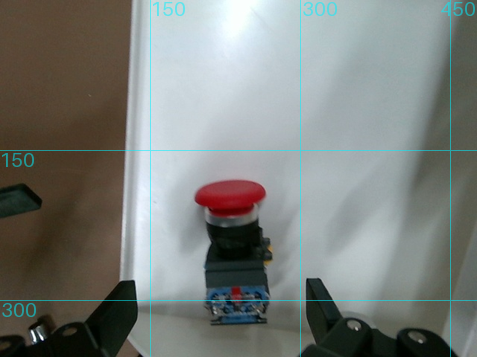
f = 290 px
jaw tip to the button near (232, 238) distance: 8.6 cm
